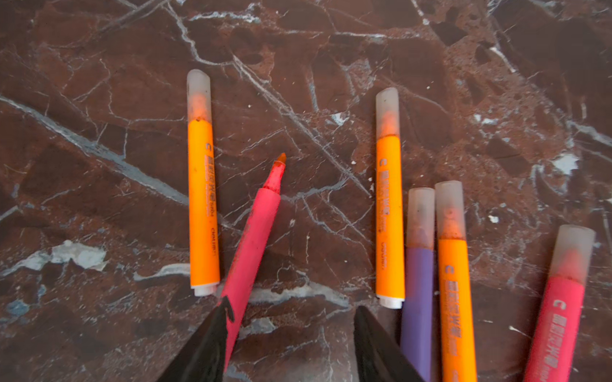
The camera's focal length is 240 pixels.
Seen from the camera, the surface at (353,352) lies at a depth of 145 millimetres.
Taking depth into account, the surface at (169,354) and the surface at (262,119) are 144 millimetres apart.
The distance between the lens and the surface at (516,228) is 178 millimetres.
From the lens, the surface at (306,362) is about 141 millimetres away.
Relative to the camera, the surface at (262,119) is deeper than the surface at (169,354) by 40 millimetres.
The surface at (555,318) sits 156 millimetres from the camera.
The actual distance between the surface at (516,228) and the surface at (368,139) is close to 114 millimetres.
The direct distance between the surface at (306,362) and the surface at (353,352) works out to 27 millimetres.
